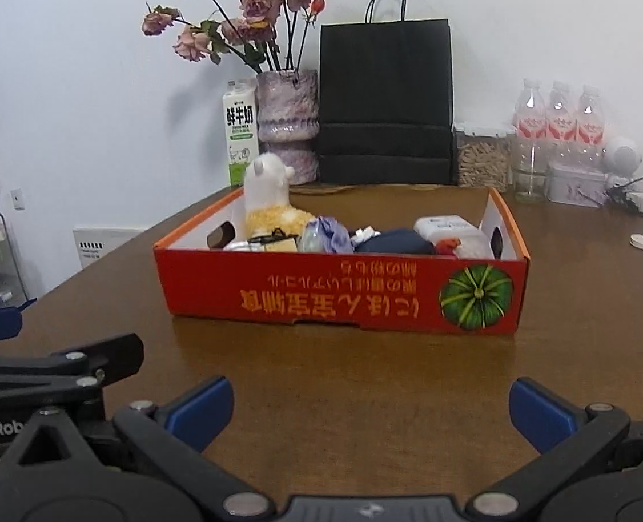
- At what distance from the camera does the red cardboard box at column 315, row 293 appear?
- 350mm
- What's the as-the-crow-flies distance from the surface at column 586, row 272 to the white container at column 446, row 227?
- 178mm
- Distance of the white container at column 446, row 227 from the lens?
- 441mm
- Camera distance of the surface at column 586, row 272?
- 422mm
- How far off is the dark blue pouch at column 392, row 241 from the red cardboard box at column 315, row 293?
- 90mm
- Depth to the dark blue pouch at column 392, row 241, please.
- 386mm
